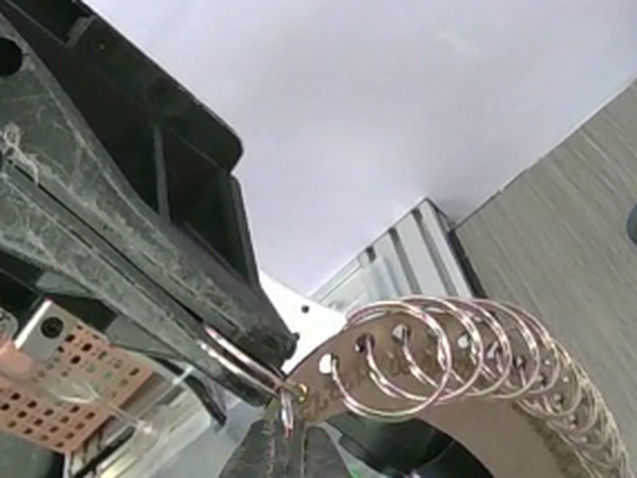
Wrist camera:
Operator: i need the depth for the point at <18, 389>
I need it in millimetres.
Robot: about 998 mm
Operator: Tell me if the point at <385, 331> is beyond 200 mm from the camera.
Robot: no
Operator: How do the point at <258, 18> and the point at <298, 287> compare, which is closer to the camera?
Robot: the point at <258, 18>
Operator: Estimate the camera's range to the point at <506, 54>. I need it in millimetres.
Robot: about 784 mm
Operator: Looking at this photo, is the point at <74, 92> or the point at <61, 465> farther from where the picture was taken?
Robot: the point at <61, 465>
